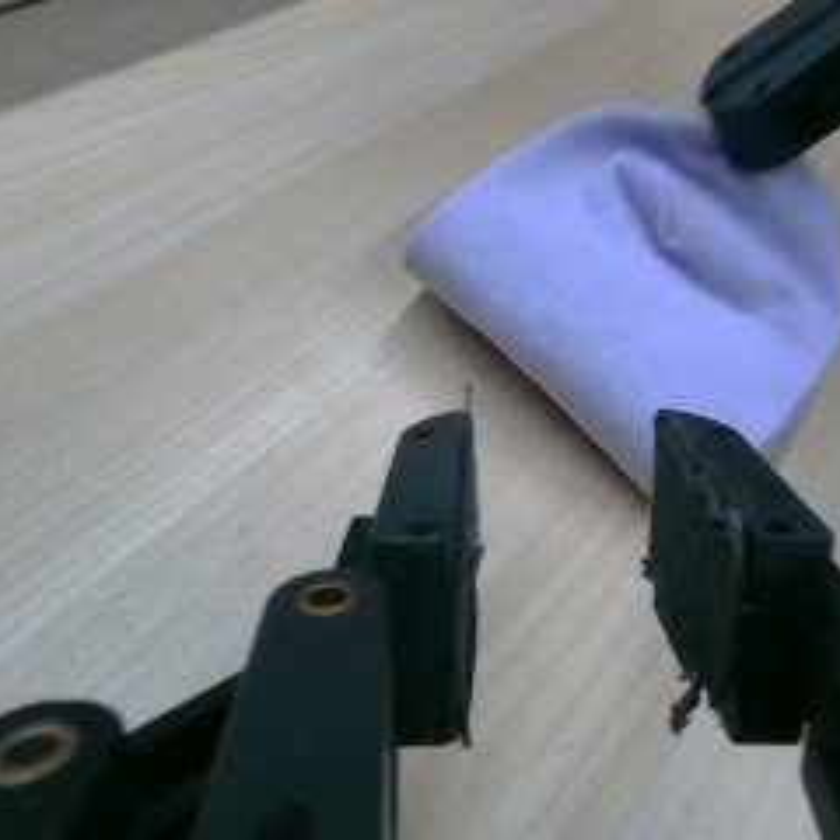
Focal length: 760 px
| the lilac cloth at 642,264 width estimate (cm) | 8 |
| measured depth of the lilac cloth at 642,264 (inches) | 7 |
